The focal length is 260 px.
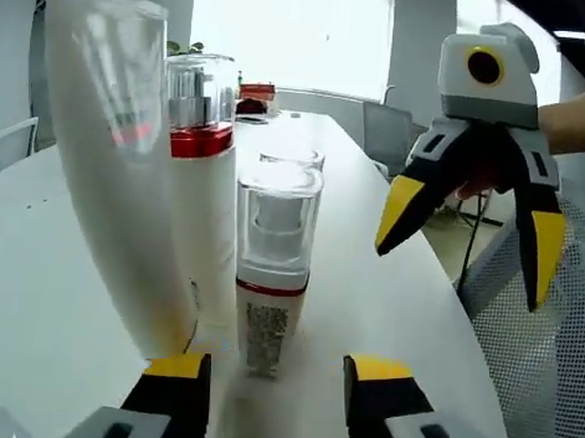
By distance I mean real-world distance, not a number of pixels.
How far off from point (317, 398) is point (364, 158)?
631mm

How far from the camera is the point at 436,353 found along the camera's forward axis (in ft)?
0.533

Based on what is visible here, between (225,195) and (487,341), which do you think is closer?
(225,195)

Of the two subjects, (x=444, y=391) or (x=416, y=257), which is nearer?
(x=444, y=391)

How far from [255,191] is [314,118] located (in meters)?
1.447

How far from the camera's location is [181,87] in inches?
3.98

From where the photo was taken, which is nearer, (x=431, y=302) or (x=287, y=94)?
(x=431, y=302)

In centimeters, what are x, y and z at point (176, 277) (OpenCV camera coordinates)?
(-5.0, 2.5, 10.3)

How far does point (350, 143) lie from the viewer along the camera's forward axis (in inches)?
32.86

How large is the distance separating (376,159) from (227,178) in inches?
63.05

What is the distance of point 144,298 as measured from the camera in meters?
0.086

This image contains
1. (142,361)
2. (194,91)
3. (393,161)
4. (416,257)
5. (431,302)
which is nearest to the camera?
(194,91)

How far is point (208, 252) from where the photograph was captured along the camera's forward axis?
5.38 inches

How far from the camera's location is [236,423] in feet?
0.357

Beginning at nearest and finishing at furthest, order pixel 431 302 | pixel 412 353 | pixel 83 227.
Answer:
pixel 83 227, pixel 412 353, pixel 431 302

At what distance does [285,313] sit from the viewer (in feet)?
0.336

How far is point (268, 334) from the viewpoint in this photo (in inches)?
4.31

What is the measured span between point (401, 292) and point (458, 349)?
7.9 cm

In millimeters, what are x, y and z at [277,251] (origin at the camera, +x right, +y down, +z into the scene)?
(-5, 11, 91)

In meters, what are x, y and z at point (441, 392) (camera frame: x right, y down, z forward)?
(0.107, 0.118, 0.131)

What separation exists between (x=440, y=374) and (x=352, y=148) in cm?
70.2

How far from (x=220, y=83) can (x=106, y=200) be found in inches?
3.41

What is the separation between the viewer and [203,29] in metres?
1.856
